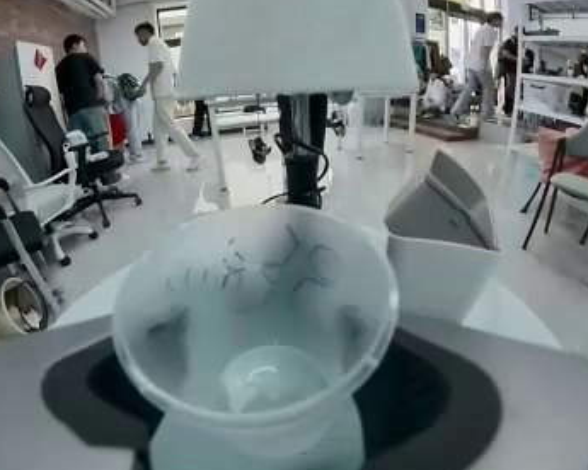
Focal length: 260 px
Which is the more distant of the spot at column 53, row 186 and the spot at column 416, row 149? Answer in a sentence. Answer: The spot at column 416, row 149 is farther.
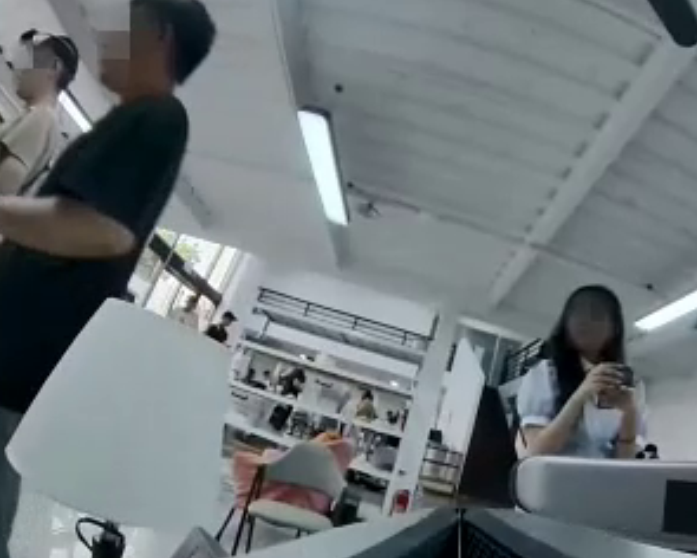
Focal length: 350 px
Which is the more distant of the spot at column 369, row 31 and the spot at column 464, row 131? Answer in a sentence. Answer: The spot at column 464, row 131 is farther.
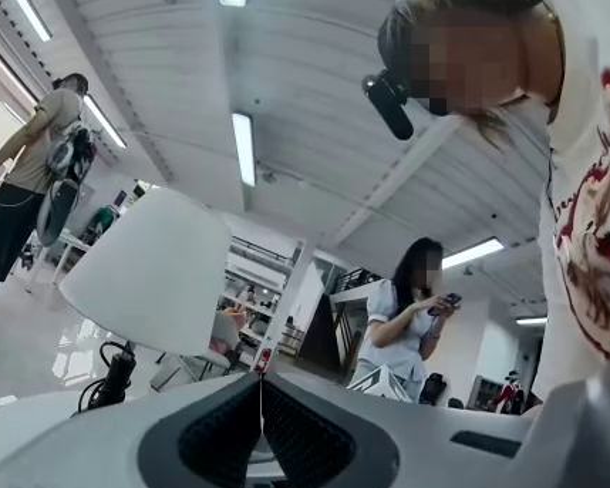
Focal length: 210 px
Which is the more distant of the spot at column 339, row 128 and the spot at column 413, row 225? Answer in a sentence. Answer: The spot at column 413, row 225 is farther.
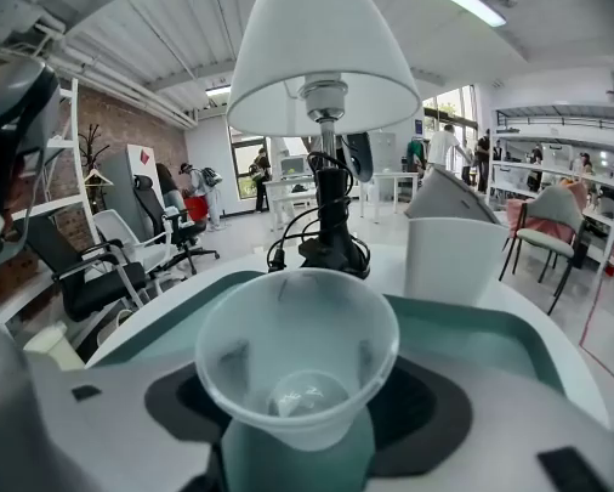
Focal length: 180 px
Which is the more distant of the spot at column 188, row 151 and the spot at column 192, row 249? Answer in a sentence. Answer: The spot at column 188, row 151 is farther.
